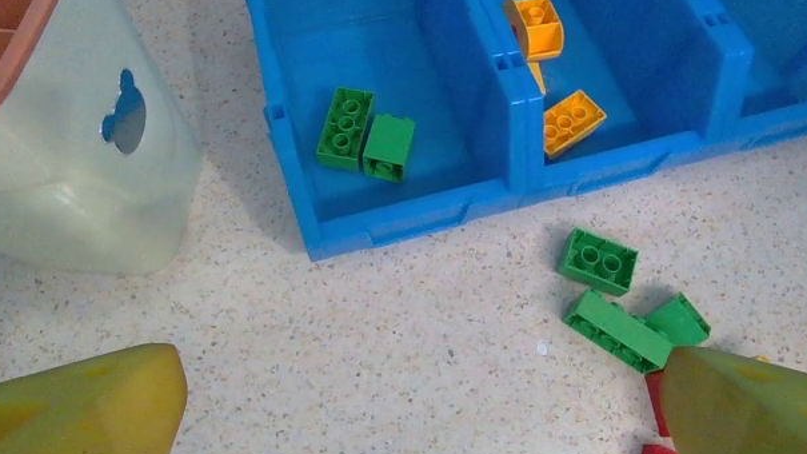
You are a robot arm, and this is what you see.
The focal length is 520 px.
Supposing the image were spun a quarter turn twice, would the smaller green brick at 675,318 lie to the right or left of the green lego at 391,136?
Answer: left
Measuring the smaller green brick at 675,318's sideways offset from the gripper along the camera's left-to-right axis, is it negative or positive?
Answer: positive
